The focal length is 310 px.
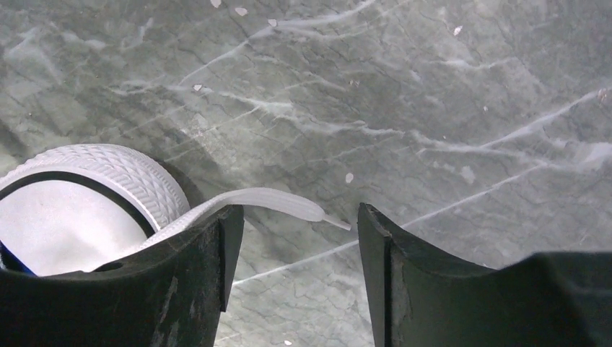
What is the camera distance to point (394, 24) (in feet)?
0.409

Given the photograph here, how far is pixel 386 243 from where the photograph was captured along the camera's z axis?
93 millimetres

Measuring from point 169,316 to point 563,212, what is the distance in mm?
171

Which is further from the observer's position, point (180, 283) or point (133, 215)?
point (133, 215)

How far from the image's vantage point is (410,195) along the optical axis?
5.84 inches

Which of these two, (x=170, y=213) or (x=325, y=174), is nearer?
(x=170, y=213)

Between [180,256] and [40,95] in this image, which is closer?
[180,256]

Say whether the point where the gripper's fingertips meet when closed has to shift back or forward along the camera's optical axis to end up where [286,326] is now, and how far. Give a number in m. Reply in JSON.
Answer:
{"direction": "forward", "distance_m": 0.029}

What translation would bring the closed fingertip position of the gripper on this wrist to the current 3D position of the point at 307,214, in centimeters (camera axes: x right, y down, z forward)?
(0.3, 0.2, 0.5)

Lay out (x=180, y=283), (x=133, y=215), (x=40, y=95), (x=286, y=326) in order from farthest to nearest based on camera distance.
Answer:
(x=286, y=326) → (x=40, y=95) → (x=133, y=215) → (x=180, y=283)

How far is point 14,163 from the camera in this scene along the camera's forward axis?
153mm

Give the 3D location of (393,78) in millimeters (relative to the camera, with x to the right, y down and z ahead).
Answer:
(34, -39, 132)

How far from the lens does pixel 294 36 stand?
0.128 meters

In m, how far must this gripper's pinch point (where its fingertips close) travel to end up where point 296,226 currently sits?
0.012

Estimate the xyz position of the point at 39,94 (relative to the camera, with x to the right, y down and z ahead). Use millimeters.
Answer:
(-124, -35, 141)

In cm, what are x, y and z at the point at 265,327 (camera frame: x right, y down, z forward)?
(-2.7, 9.0, 18.0)

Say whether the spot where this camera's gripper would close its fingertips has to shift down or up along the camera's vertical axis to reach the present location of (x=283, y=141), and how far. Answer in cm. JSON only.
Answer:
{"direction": "up", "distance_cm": 3.3}

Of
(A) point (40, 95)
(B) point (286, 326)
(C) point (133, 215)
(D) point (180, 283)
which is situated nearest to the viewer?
(D) point (180, 283)

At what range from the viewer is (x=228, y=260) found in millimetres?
120

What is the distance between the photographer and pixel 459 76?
130 mm

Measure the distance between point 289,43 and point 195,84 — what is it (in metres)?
0.045

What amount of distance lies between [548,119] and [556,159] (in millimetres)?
19

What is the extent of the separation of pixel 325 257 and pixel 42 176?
0.125 m

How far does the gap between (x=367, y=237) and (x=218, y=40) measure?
0.101 meters

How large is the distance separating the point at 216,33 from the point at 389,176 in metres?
0.098

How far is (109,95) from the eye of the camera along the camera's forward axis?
0.140 m

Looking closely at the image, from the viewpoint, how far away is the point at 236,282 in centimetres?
17.0
